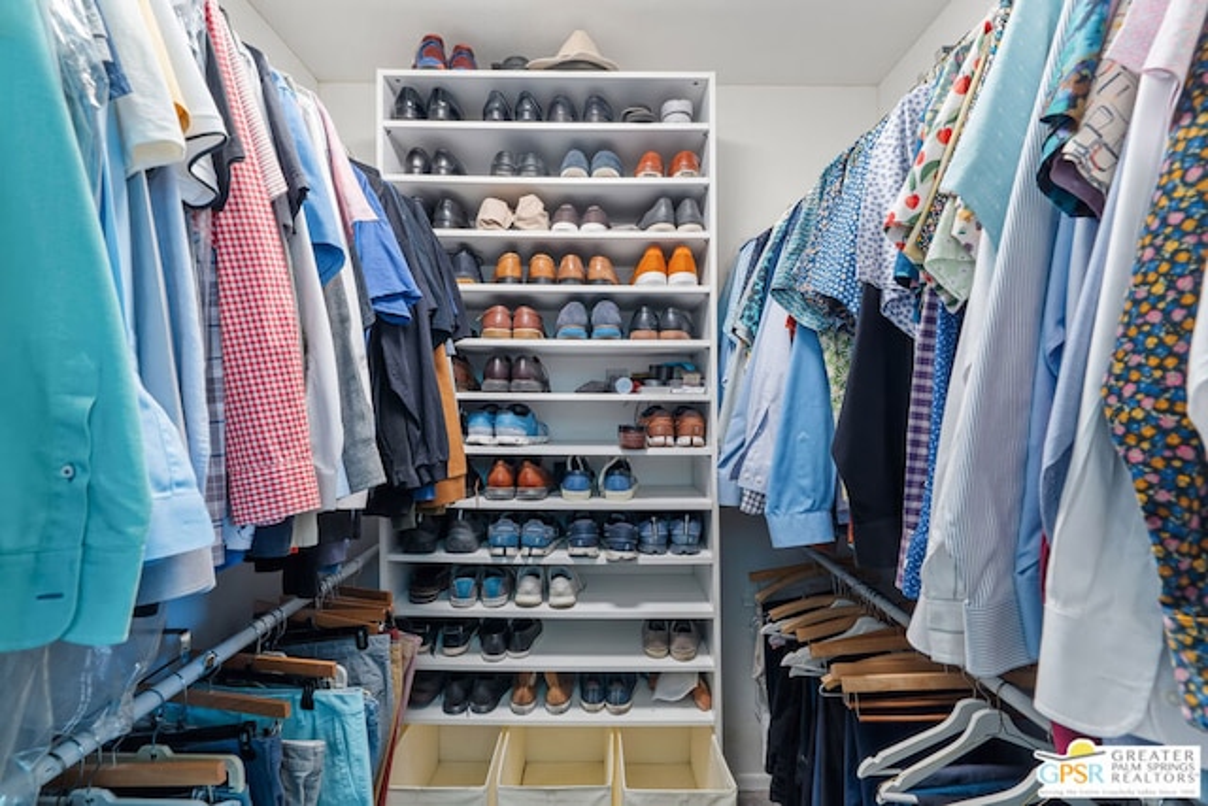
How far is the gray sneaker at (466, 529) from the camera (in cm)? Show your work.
Edge pixels: (464, 510), (464, 554)
True size parallel to the image plane ≈ 12.8 cm
Size in the image = 554 - 510 = 44 px
Focal length ≈ 590 px
Distance = focal length × true size / size in the image = 590 × 12.8 / 44 = 171.6 cm
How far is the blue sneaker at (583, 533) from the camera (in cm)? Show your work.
Edge pixels: (583, 514), (583, 557)
True size parallel to the image plane ≈ 12.6 cm
Size in the image = 557 - 514 = 43 px
Distance = focal length × true size / size in the image = 590 × 12.6 / 43 = 172.9 cm
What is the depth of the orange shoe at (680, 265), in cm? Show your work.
Edge pixels: (682, 244), (682, 285)
True size parallel to the image plane ≈ 12.2 cm
Size in the image = 285 - 244 = 41 px
Distance = focal length × true size / size in the image = 590 × 12.2 / 41 = 175.6 cm
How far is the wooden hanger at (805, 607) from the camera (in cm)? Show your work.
Edge pixels: (767, 616), (834, 595)
True size parallel to the image plane ≈ 17.6 cm
Size in the image = √((834 - 767)² + (616 - 595)²) = 70 px
Distance = focal length × true size / size in the image = 590 × 17.6 / 70 = 148.3 cm
